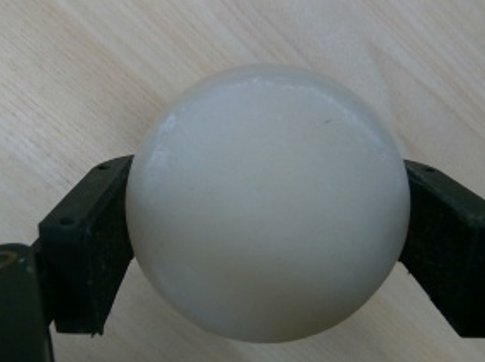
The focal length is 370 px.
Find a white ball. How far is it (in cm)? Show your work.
Location: (266, 201)
Edge pixels: (178, 311), (356, 98)
Apparent size = √((356 − 178)² + (311 − 98)²) = 278 px
True size ≈ 6.1 cm
Depth = focal length × true size ÷ apparent size = 370 × 6.1 ÷ 278 = 8.1 cm
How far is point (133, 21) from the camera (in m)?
0.137
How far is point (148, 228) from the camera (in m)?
0.080
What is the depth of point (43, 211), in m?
0.141
